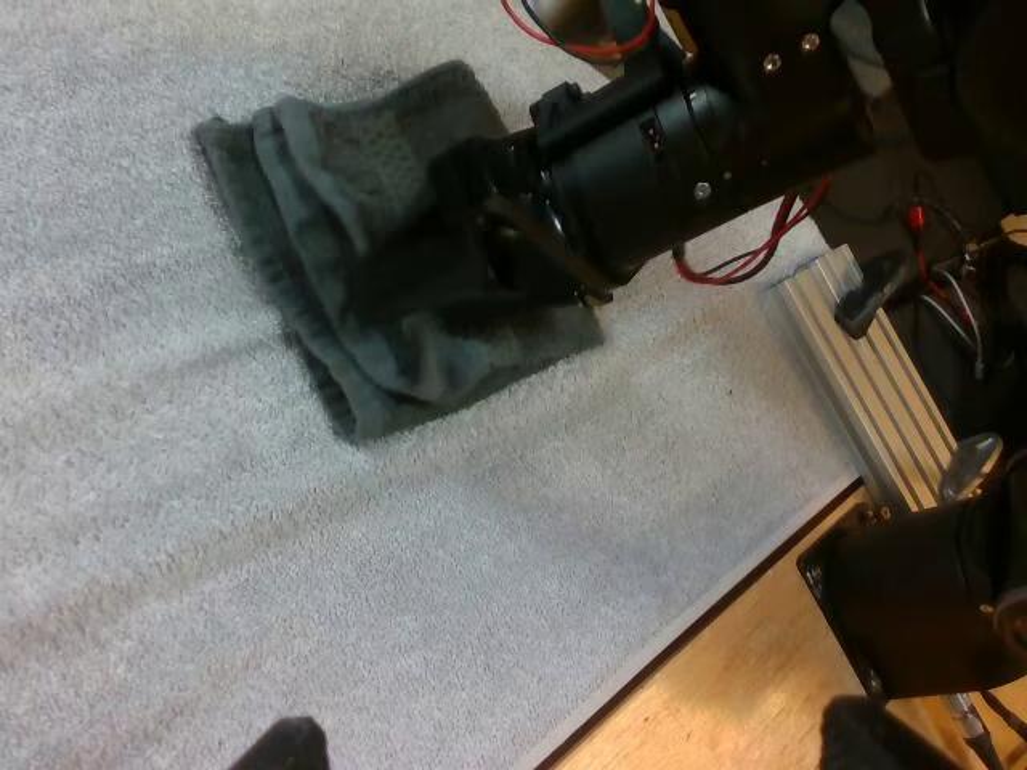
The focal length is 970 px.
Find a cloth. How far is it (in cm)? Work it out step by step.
Location: (326, 191)
Edge pixels: (335, 106), (475, 400)
Size in pixels = √((475 - 335)² + (400 - 106)²) = 326 px
Physical size ≈ 14.3 cm
Depth = focal length · physical size / size in pixels = 970 · 14.3 / 326 = 42.5 cm
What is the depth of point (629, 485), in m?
0.48
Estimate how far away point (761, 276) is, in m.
0.58
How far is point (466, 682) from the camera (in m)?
0.40
